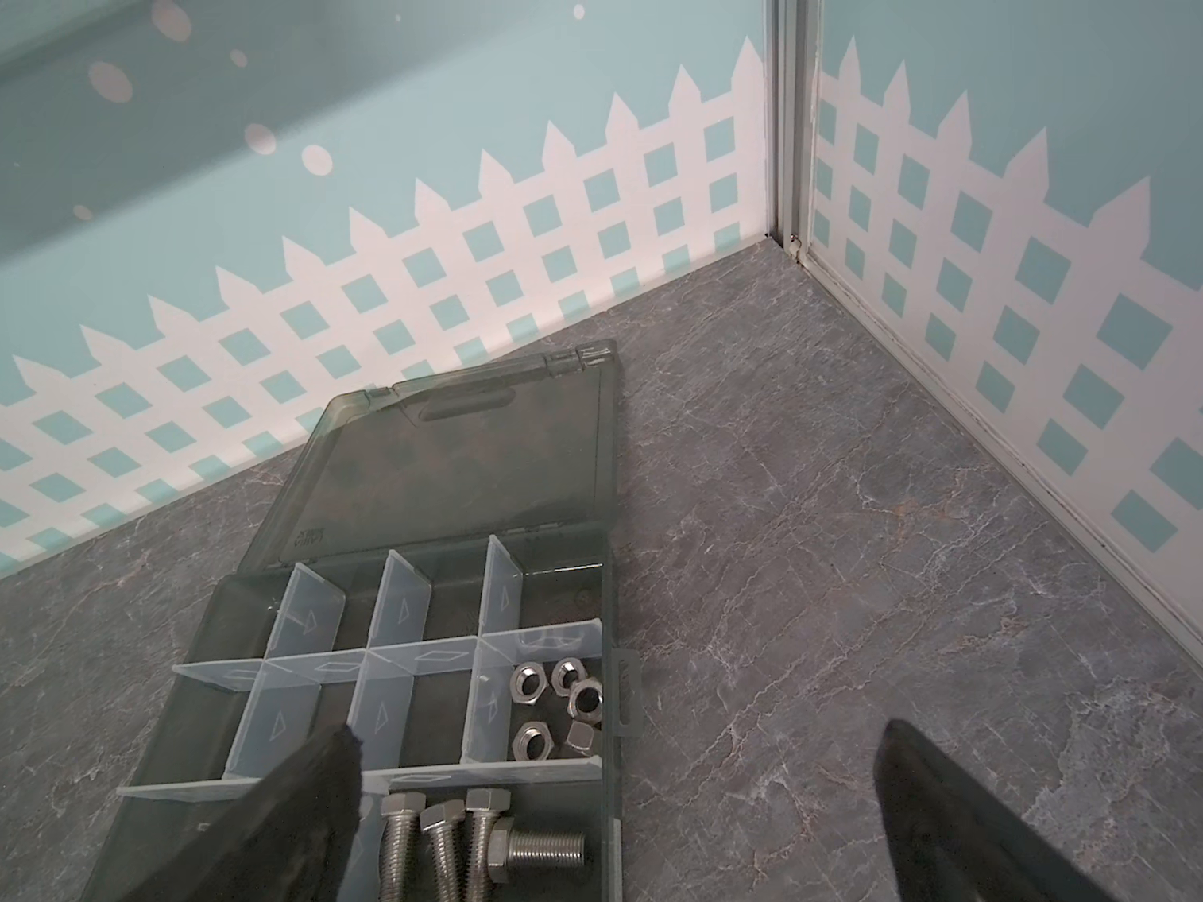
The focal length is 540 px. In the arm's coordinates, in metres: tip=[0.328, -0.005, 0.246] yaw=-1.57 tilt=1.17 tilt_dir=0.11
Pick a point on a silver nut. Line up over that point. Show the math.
Silver nut: at (528, 746)
Spot straight below the gripper: (726, 865)
Offset right in the image ≈ -0.110 m
Offset up in the image ≈ 0.057 m
Image right, in the arm's axes = (cos(yaw), sin(yaw)) = (cos(-1.57), sin(-1.57)) = (0.001, -1.000)
Image up, in the arm's axes = (-sin(yaw), cos(yaw)) = (1.000, 0.001)
Move = offset right × image right + offset up × image up = -0.110 × (0.001, -1.000) + 0.057 × (1.000, 0.001) = (0.057, 0.110) m
Target = tip + move = (0.328, -0.005) + (0.057, 0.110) = (0.385, 0.105) m
Length of the move = √(0.057² + 0.110²) = 0.124 m
Lined up before the move (within 0.02 m)? 0.124 ≥ 0.02, so no
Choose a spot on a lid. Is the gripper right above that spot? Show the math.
Lid: at (474, 451)
Spot straight below the gripper: (726, 865)
Offset right in the image ≈ -0.180 m
Offset up in the image ≈ 0.282 m
Image right, in the arm's axes = (cos(yaw), sin(yaw)) = (cos(-1.57), sin(-1.57)) = (0.001, -1.000)
Image up, in the arm's axes = (-sin(yaw), cos(yaw)) = (1.000, 0.001)
Move = offset right × image right + offset up × image up = -0.180 × (0.001, -1.000) + 0.282 × (1.000, 0.001) = (0.282, 0.180) m
Target = tip + move = (0.328, -0.005) + (0.282, 0.180) = (0.610, 0.175) m
Length of the move = √(0.282² + 0.180²) = 0.335 m
Lined up (within 0.02 m)? 0.335 ≥ 0.02, so no
